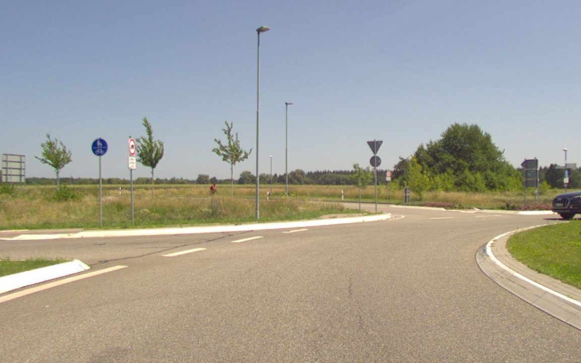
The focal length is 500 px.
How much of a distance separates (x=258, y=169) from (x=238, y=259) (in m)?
12.5

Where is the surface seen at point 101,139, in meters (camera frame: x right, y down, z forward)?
(-6.42, -1.37, 17.19)

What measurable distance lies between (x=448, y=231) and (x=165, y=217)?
11892mm

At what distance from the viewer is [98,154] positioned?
17161mm

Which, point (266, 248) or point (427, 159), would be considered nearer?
point (266, 248)

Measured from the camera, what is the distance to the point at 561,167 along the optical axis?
1690 inches

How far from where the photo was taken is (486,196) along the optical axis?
56323mm

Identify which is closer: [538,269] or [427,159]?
[538,269]

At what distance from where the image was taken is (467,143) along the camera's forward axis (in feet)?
241

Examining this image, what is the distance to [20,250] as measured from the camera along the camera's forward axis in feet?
41.3

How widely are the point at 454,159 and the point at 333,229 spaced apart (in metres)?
61.5

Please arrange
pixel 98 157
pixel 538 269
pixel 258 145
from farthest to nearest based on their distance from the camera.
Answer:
1. pixel 258 145
2. pixel 98 157
3. pixel 538 269

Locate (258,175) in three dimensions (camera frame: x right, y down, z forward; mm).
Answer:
(-1428, -276, 22462)

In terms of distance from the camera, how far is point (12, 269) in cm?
833

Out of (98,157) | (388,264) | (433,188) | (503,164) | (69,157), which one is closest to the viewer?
(388,264)

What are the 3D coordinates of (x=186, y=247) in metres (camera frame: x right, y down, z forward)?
(-2.54, 1.58, 12.40)

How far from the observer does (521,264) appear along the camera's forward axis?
25.6ft

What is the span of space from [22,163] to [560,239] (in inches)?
2405

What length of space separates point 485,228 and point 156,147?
3443cm

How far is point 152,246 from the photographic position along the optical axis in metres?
13.0

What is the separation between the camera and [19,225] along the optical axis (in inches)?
840

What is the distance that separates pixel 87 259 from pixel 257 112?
12972 millimetres
